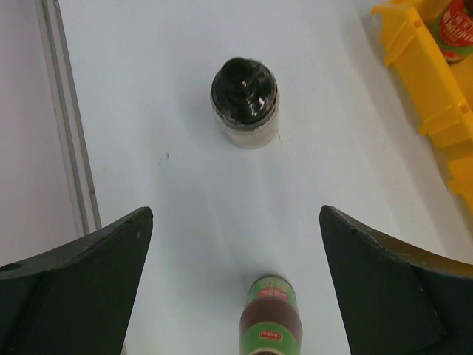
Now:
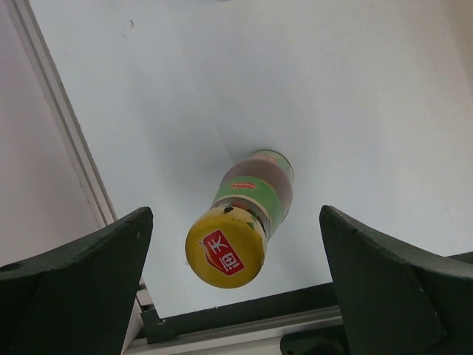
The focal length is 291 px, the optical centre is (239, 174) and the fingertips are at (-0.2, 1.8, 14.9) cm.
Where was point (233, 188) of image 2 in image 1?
[263, 338]
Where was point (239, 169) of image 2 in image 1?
[260, 310]
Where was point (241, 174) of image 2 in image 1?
[264, 318]
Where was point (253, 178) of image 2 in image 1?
[277, 325]
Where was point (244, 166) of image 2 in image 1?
[264, 306]
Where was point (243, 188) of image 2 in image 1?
[272, 339]
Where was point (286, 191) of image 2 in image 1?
[299, 331]
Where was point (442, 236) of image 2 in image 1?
out of view
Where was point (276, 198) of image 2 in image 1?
[295, 345]
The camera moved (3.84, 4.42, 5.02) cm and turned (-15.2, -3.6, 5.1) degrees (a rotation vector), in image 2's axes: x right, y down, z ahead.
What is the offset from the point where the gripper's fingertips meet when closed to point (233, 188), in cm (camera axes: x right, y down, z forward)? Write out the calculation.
In image 1: (263, 338)
Lens distortion: small
Corrected for the turn = (263, 338) rotated by (15.2, 3.6, -5.1) degrees = (288, 245)
Parallax in y = 245 - 188 = 57 px
Pixels from centre = 245 - 174 = 71 px
Depth = (focal length × move down - pixels from centre × move ahead) / parallax = (291 × 4.42 - 71 × 5.02) / 57 = (1286.22 - 356.42) / 57 = 929.8 / 57 = 16.3 cm
Right of the camera = (x - centre x) × depth / focal length = (233 - 239) × 16.3 / 291 = -0.3 cm
Down from the camera = (y - centre y) × depth / focal length = (188 - 174) × 16.3 / 291 = 0.8 cm
From the fingertips = (right, down, depth) - fingertips = (-0.3, 0.8, 16.3) - (-0.2, 1.8, 14.9) = (-0.1, -1.0, 1.4) cm
Between the fingers? no
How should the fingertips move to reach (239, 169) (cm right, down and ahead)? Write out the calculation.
In image 1: (260, 310)
Lens distortion: small
Corrected for the turn = (260, 310) rotated by (15.2, 3.6, -5.1) degrees = (284, 222)
Parallax in y = 222 - 169 = 53 px
Pixels from centre = 222 - 174 = 48 px
Depth = (focal length × move down - pixels from centre × move ahead) / parallax = (291 × 4.42 - 48 × 5.02) / 53 = (1286.22 - 240.96) / 53 = 1045.26 / 53 = 19.7 cm
Right of the camera = (x - centre x) × depth / focal length = (239 - 239) × 19.7 / 291 = 0.0 cm
Down from the camera = (y - centre y) × depth / focal length = (169 - 174) × 19.7 / 291 = -0.3 cm
From the fingertips = (right, down, depth) - fingertips = (0.0, -0.3, 19.7) - (-0.2, 1.8, 14.9) = (0.2, -2.1, 4.8) cm
Between the fingers? no
